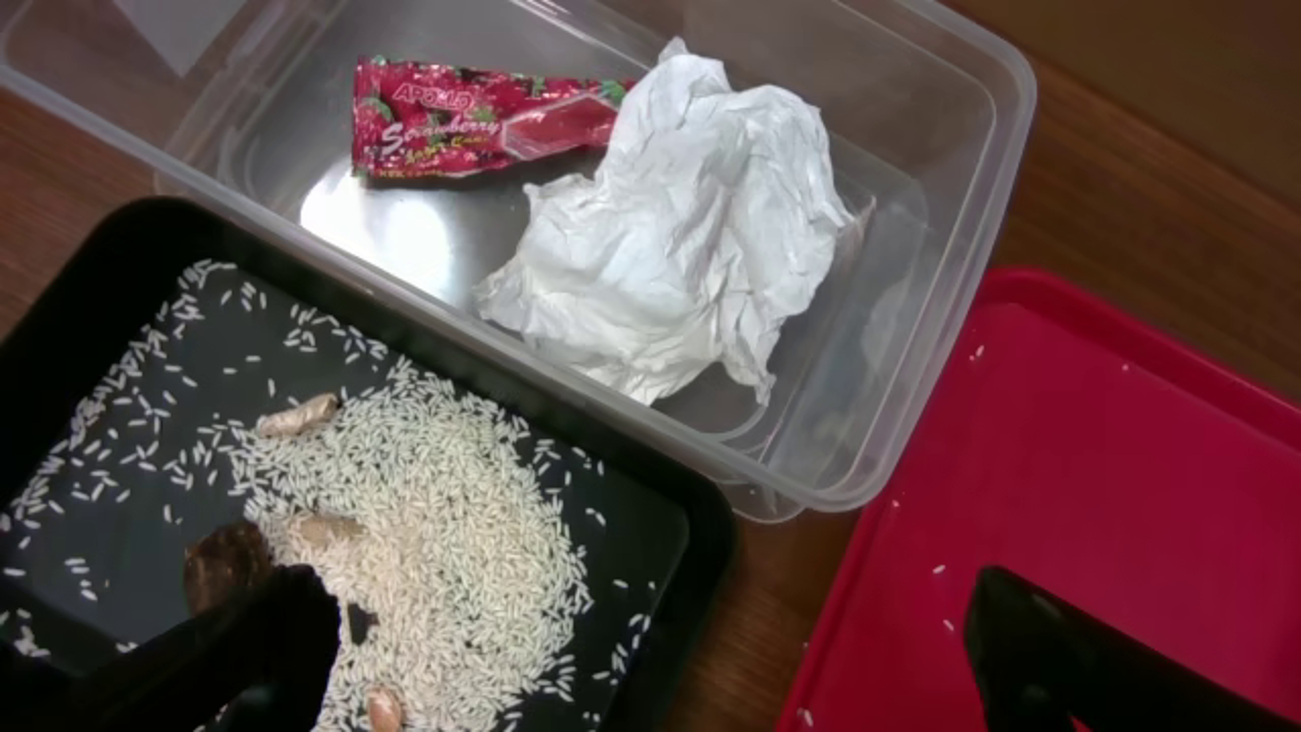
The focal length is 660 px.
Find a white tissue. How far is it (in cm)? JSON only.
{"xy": [671, 261], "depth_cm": 26.6}
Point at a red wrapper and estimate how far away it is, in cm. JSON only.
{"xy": [450, 120], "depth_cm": 30.1}
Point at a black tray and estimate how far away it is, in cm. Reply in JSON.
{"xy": [661, 545], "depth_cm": 28.6}
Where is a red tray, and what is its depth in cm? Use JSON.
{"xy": [1100, 470], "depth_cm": 32.0}
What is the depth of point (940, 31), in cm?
24.3
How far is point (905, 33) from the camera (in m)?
0.251
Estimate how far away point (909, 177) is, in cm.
32.7
